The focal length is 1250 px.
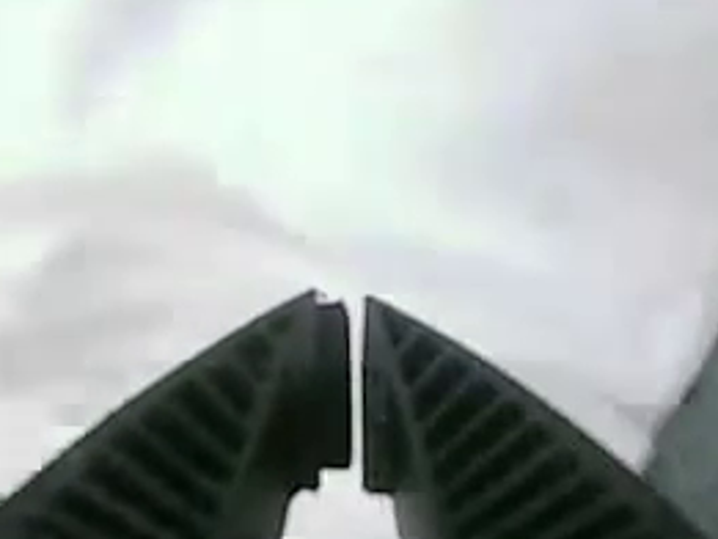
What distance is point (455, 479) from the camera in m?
0.11

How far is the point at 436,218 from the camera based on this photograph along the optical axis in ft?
0.58

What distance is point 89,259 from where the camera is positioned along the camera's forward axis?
18.1 cm

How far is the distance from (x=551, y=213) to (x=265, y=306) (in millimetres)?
44

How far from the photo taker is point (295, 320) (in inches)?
5.18

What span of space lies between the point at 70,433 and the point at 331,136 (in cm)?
6.1

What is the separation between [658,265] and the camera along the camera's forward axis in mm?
181

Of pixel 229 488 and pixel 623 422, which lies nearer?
pixel 229 488

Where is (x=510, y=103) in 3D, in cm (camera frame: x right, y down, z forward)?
(2.1, -2.3, 17.2)

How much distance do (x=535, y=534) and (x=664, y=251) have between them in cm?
8.9

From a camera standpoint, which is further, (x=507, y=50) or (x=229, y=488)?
(x=507, y=50)

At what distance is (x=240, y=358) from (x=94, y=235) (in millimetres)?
62

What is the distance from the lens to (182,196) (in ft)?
0.58

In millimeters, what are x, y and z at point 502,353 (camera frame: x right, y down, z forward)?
(21, 12, 187)

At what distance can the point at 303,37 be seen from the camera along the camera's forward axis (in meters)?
0.17

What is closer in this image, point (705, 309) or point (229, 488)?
point (229, 488)

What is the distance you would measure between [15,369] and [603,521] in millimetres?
111

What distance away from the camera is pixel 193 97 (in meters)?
0.17

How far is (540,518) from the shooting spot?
0.333ft

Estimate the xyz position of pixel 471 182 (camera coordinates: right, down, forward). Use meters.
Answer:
(0.016, -0.012, 0.176)

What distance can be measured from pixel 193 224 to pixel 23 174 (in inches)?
0.96
